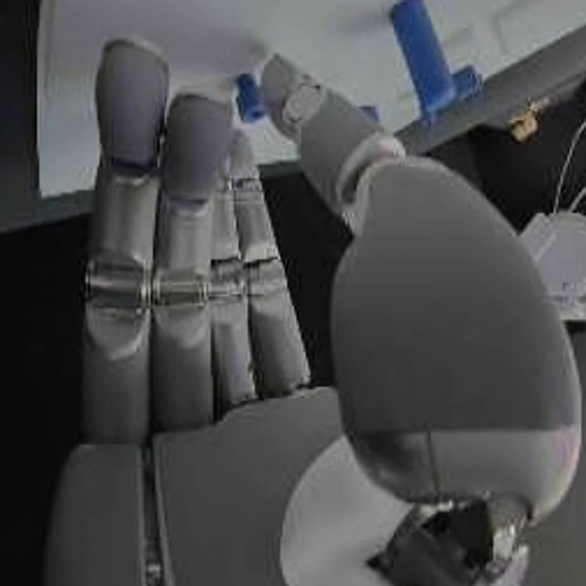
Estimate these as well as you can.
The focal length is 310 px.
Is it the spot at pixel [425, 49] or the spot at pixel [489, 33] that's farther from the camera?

Looking at the spot at pixel [425, 49] and the spot at pixel [489, 33], the one further back is the spot at pixel [489, 33].

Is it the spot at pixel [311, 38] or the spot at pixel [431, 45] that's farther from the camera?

Looking at the spot at pixel [311, 38] and the spot at pixel [431, 45], the one further back is the spot at pixel [311, 38].

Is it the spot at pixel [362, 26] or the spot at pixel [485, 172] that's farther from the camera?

Looking at the spot at pixel [362, 26] and the spot at pixel [485, 172], the one further back is the spot at pixel [485, 172].

